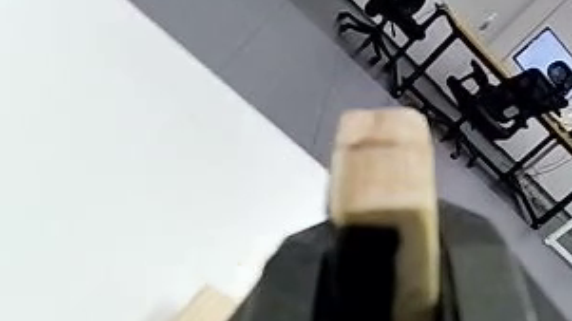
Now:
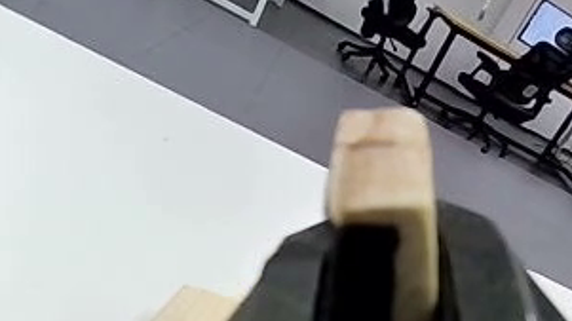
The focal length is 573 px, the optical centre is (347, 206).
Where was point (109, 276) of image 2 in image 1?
[115, 257]
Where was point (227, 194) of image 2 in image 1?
[229, 187]
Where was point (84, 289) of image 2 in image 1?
[92, 268]
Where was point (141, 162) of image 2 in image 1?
[156, 138]
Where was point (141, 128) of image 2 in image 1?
[160, 100]
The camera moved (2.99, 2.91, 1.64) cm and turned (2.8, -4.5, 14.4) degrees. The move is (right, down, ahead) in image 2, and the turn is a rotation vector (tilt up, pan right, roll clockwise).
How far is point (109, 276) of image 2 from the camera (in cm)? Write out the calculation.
Match in image 1: (115, 257)
Lens distortion: small
Corrected for the turn = (115, 257) rotated by (-2.8, 4.5, -14.4) degrees = (187, 333)
Shift in x = 187 − 109 = 78 px
Pixels from centre = 187 − 347 = -160 px
Depth = (focal length × move right − pixels from centre × move ahead) ÷ shift = (573 × 2.99 − (-160) × 1.64) ÷ 78 = (1713.27 − (-262.4)) ÷ 78 = 1975.67 ÷ 78 = 25.3 cm
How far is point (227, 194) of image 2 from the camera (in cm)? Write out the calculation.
Match in image 1: (229, 187)
Lens distortion: small
Corrected for the turn = (229, 187) rotated by (-2.8, 4.5, -14.4) degrees = (277, 239)
Shift in x = 277 − 227 = 50 px
Pixels from centre = 277 − 347 = -70 px
Depth = (focal length × move right − pixels from centre × move ahead) ÷ shift = (573 × 2.99 − (-70) × 1.64) ÷ 50 = (1713.27 − (-114.8)) ÷ 50 = 1828.07 ÷ 50 = 36.6 cm
